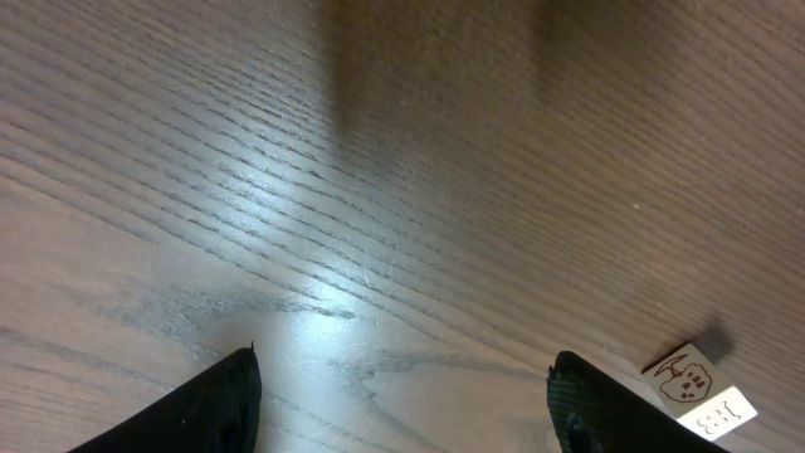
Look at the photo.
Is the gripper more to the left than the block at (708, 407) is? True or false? True
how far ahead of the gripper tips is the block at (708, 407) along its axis About 63 millimeters.
